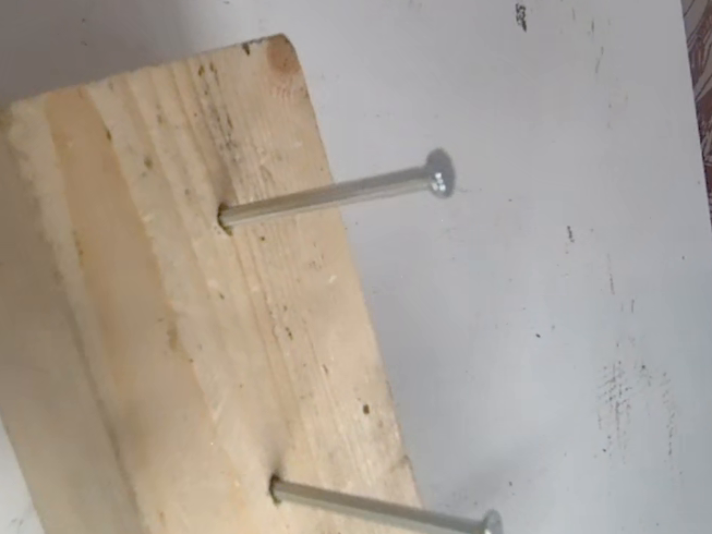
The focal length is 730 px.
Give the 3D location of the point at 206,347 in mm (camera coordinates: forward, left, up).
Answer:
(138, 29, -14)

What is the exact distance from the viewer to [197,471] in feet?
0.44

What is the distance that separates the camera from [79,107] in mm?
120

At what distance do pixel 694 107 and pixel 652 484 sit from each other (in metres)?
0.29

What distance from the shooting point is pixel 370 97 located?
0.26m

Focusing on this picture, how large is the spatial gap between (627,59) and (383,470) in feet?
1.28

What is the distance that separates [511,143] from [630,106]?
17.4 centimetres

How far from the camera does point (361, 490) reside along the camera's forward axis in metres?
0.17

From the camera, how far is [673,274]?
0.53 metres

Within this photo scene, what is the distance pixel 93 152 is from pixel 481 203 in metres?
0.22

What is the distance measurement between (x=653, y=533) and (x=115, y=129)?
0.42m

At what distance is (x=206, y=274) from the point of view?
14.0 cm

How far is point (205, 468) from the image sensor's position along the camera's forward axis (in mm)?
135

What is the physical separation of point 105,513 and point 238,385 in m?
0.03

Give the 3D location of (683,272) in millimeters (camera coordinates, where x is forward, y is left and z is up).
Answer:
(543, -210, -4)

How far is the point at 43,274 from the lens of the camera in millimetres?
116

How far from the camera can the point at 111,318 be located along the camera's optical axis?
0.12m

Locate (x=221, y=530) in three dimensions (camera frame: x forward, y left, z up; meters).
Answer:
(0.137, 0.026, -0.047)
